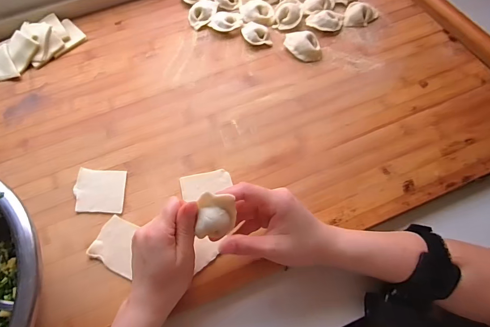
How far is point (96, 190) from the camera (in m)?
0.385
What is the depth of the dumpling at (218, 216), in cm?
30.5
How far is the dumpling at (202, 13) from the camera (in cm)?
50.2
